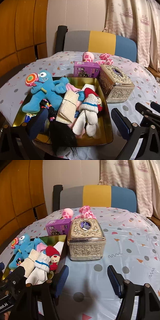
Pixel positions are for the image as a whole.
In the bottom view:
the gold tissue box at x=85, y=238 aperture needed:
11.4 centimeters
the gold tissue box at x=85, y=238 depth (from camera):
21.8 centimeters
